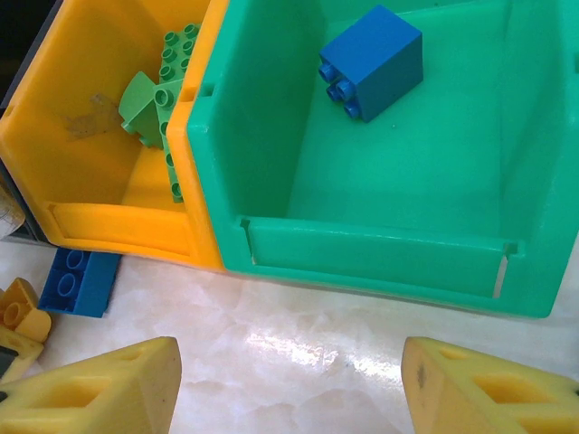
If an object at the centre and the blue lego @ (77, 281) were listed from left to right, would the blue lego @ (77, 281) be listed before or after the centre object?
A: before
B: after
A
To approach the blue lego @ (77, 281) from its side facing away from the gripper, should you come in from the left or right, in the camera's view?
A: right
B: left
B
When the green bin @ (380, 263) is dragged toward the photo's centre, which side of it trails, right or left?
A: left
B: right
B
